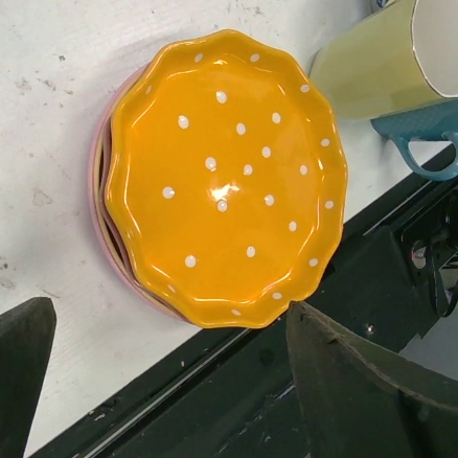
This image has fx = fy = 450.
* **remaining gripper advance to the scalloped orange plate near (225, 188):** 15.2 centimetres
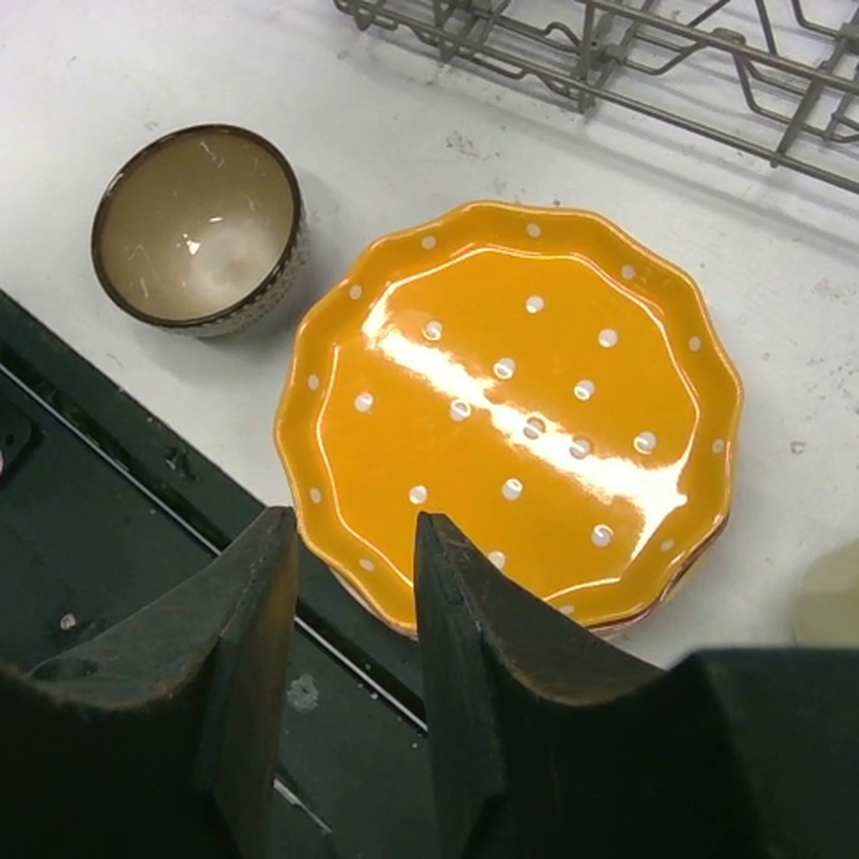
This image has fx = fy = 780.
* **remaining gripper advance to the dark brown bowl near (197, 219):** 28.9 centimetres
